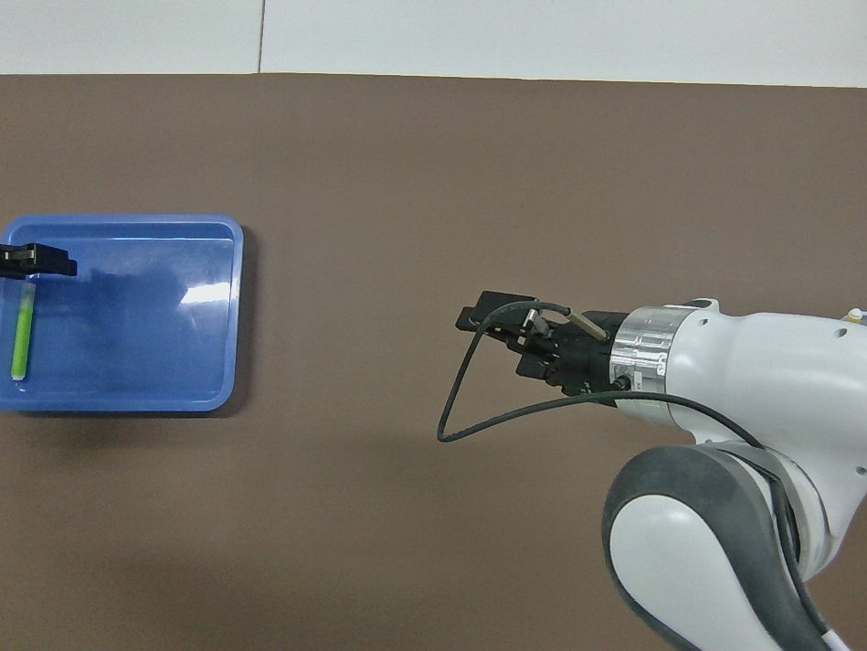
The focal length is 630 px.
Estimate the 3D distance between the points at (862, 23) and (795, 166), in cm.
26.0
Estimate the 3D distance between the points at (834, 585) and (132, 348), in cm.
100.5
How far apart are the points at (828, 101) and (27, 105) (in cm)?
119.0
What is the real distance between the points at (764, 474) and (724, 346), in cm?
8.6
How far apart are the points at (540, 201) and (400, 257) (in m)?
0.217
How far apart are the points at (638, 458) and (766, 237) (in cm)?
63.9
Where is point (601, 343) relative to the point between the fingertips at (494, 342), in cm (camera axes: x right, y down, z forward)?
8.7, -0.3, -12.7
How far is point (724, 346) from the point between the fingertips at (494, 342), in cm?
25.7
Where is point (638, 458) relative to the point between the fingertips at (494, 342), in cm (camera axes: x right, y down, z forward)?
9.4, 6.0, -23.8
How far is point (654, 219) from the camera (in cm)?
90.2
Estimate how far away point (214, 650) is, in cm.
80.7
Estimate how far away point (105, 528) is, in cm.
82.4
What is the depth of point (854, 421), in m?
0.346
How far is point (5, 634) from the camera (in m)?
0.813
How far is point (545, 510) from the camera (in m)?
0.847
